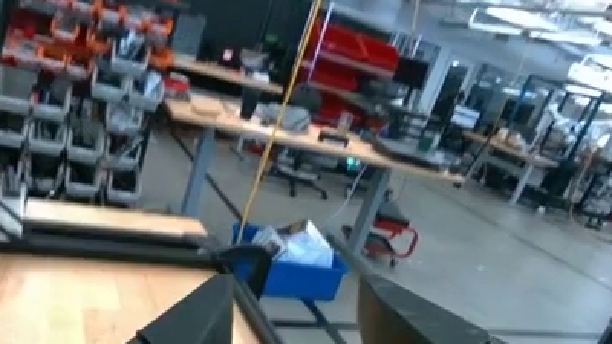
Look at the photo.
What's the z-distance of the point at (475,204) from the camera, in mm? It's about 5989 millimeters away.
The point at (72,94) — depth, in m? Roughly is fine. Roughly 2.18 meters from the viewpoint.
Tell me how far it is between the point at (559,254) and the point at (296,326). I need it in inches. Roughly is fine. It's about 146 inches.
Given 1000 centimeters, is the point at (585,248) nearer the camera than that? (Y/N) Y
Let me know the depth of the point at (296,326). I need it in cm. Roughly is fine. I'd estimate 228 centimeters.
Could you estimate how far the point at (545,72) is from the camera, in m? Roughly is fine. That's 5.77 meters.
